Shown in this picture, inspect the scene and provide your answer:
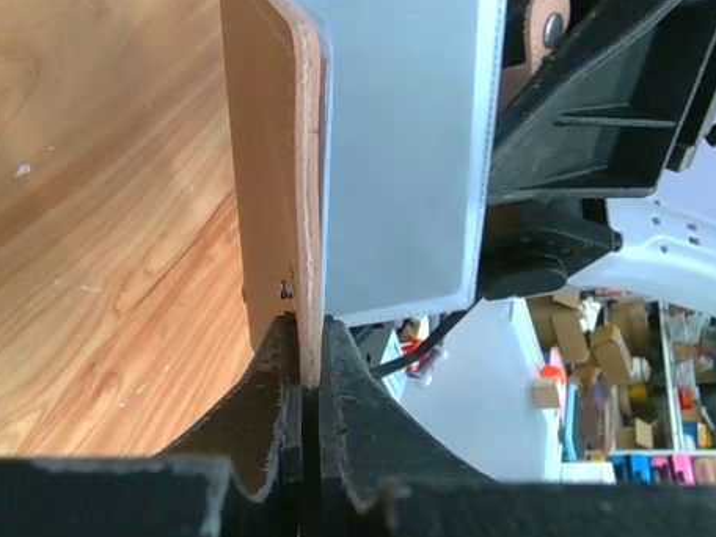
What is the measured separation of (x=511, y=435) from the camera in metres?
0.737

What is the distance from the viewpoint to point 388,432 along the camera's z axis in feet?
0.283

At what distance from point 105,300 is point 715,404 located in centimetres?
478.6

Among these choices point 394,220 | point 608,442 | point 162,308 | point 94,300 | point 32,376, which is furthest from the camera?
point 608,442

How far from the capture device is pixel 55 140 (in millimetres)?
240

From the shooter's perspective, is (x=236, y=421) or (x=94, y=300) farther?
(x=94, y=300)

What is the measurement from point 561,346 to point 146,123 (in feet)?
14.164

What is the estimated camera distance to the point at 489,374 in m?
0.696

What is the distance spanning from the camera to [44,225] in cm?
23.1

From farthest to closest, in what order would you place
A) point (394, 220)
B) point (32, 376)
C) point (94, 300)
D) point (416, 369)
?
point (416, 369)
point (94, 300)
point (32, 376)
point (394, 220)

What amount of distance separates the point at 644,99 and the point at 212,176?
19.3 cm

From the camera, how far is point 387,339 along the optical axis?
1.499ft

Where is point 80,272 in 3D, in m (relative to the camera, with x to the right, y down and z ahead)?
(-0.102, 0.001, 0.243)

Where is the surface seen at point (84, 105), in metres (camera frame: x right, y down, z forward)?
(-0.106, -0.063, 0.254)

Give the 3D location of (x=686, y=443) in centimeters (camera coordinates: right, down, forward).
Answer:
(198.5, 106.0, 423.5)

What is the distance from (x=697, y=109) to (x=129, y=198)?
209mm

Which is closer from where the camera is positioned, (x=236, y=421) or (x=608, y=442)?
(x=236, y=421)

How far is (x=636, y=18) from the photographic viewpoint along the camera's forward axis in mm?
189

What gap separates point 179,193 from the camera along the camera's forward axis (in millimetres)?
300

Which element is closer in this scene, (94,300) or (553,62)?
(553,62)

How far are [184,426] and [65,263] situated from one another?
8.9 cm

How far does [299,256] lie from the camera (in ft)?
0.369

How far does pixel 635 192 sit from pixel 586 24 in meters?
0.061
